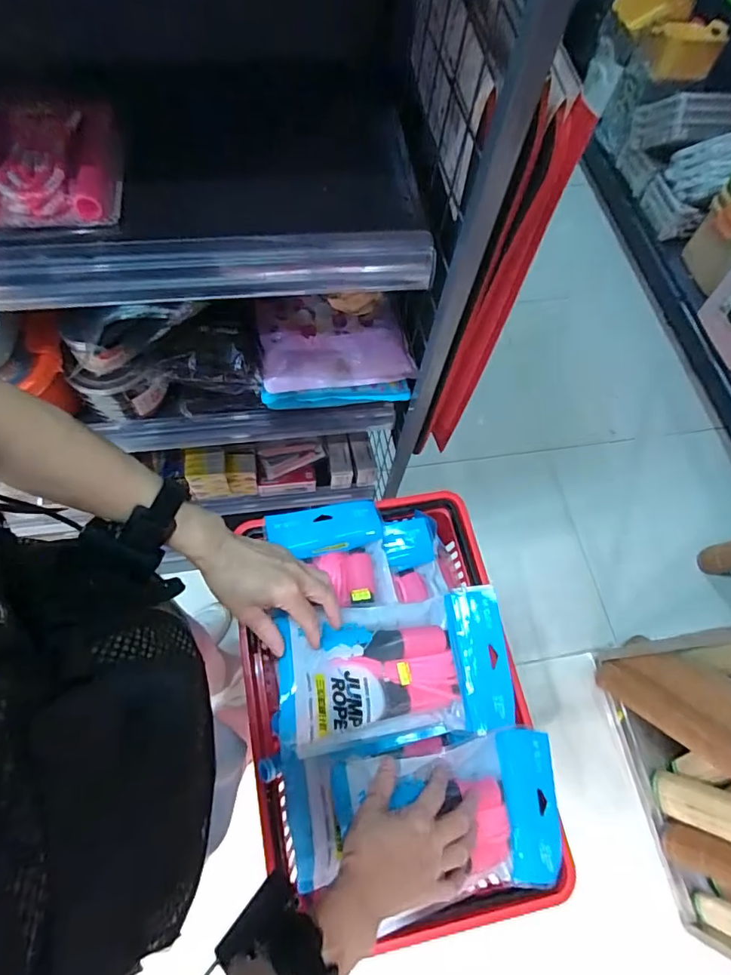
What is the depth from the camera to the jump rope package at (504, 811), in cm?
50.4
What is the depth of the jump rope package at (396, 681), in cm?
52.2
